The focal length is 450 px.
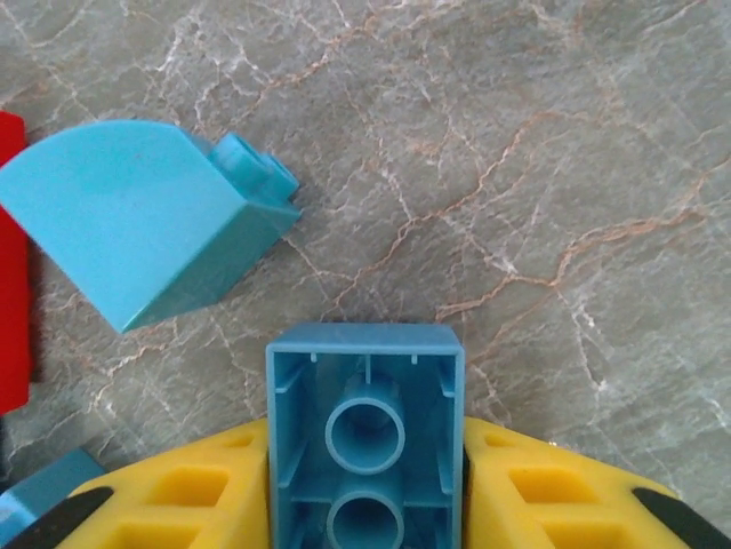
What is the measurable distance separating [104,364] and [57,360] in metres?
0.012

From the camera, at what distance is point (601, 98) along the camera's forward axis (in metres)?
0.087

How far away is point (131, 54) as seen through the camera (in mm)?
97

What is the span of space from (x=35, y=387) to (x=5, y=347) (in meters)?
0.017

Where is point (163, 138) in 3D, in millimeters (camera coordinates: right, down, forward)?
(-30, -19, 65)

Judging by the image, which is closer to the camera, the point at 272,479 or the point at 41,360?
the point at 272,479

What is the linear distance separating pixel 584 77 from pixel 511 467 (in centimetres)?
7.4

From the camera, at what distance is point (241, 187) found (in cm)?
6.8

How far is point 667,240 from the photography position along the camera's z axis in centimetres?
8.7

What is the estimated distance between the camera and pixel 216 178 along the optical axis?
6.5cm

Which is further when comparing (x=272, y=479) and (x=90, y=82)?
(x=90, y=82)

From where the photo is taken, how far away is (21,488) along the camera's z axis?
8.8cm

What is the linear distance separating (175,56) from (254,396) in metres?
0.076

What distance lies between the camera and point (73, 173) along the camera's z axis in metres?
0.067

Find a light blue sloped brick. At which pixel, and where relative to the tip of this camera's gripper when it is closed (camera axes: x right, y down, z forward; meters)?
(149, 217), offset (-0.033, -0.043, -0.027)

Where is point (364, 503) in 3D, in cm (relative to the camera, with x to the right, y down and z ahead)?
(-0.1, 4.4, 8.4)

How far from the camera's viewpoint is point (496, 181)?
0.090m
